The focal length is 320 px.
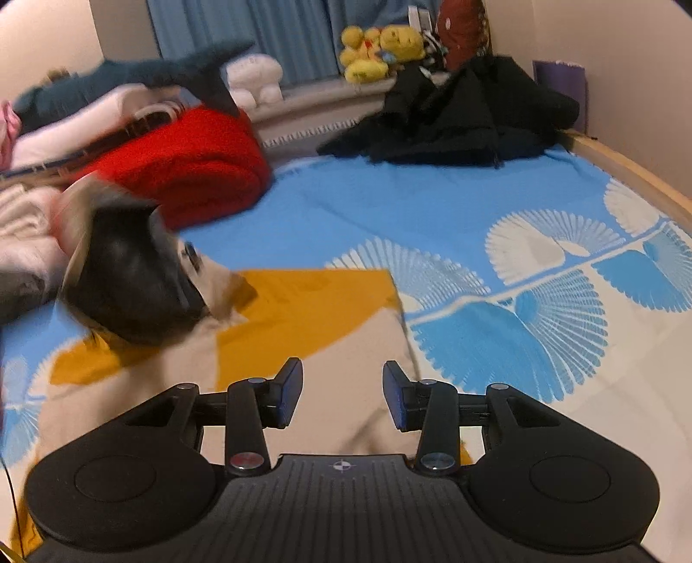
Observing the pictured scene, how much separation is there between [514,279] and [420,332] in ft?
0.500

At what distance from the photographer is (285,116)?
101.0 centimetres

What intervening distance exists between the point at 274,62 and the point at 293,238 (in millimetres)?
894

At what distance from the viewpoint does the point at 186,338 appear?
0.387 m

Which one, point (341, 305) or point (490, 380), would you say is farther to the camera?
point (341, 305)

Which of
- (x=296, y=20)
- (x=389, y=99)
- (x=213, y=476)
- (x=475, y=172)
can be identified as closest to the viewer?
(x=213, y=476)

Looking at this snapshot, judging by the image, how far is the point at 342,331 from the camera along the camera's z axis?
356 mm

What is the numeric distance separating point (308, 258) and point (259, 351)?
199 millimetres

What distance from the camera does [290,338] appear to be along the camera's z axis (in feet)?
1.200

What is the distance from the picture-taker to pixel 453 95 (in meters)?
0.678

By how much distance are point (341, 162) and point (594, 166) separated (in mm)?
647

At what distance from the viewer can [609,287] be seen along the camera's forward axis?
1.087ft

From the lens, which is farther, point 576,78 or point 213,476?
point 576,78

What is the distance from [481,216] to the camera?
503 millimetres

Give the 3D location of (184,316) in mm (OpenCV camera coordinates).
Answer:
(-209, 32, 385)

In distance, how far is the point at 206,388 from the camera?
1.089ft

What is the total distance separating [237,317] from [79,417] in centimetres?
28.0

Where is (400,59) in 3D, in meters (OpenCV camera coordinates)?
(0.218, -0.905, 1.002)

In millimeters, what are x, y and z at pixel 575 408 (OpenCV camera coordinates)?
(228, 115, 243)

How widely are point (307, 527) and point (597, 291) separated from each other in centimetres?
45.5

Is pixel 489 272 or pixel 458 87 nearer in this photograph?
pixel 489 272

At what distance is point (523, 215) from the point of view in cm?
48.5

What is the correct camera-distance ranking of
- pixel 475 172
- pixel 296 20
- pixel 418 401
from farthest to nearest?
pixel 296 20 → pixel 475 172 → pixel 418 401
